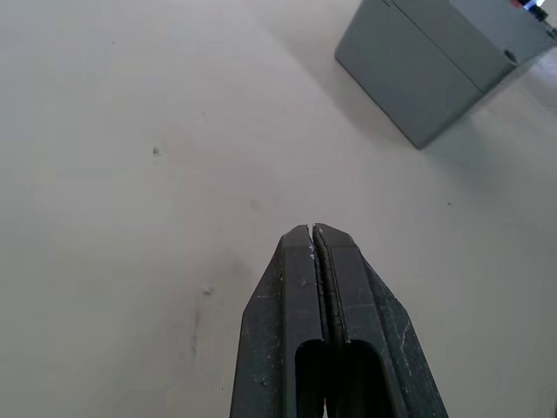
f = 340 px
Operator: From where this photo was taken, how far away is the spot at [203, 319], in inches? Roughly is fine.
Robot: 5 inches or so.
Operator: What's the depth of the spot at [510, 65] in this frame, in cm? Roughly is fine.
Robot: I'd estimate 16 centimeters.
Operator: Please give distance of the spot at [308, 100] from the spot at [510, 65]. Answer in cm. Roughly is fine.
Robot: Roughly 10 centimeters in a straight line.
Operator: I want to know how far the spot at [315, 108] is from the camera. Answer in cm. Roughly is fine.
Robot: Around 19 centimeters.
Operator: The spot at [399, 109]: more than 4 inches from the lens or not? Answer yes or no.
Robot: yes
